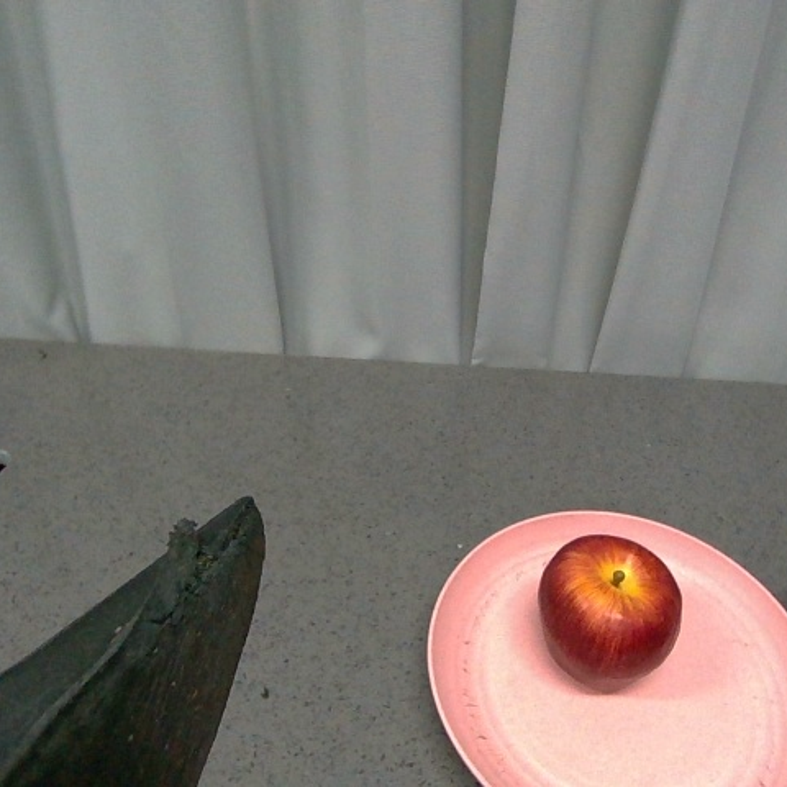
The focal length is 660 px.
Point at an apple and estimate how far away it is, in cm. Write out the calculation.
Position in the image: (610, 597)
Edge pixels: (574, 539), (642, 675)
Apparent span = sqrt((642 - 574)**2 + (675 - 539)**2) = 152 px
Real span ~ 8.1 cm
Depth = focal length * real span / apparent span = 660 * 8.1 / 152 = 35.2 cm
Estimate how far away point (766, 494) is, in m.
0.555
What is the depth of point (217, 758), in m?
0.343
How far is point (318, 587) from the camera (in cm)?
44.1
